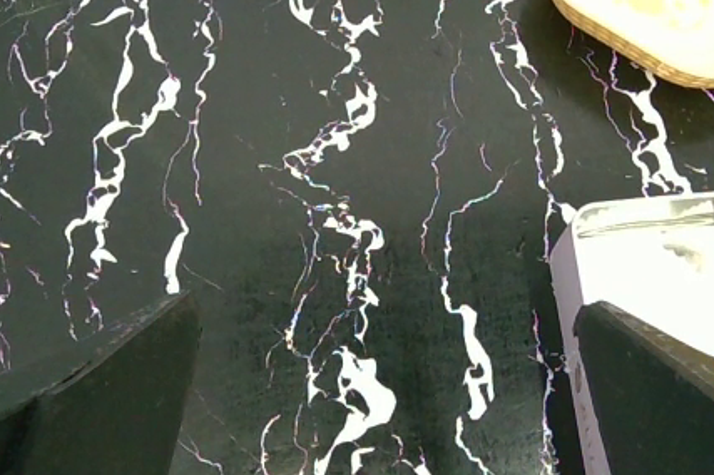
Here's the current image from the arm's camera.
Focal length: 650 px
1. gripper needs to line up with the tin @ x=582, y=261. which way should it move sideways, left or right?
right
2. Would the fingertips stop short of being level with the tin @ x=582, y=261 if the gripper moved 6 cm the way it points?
yes
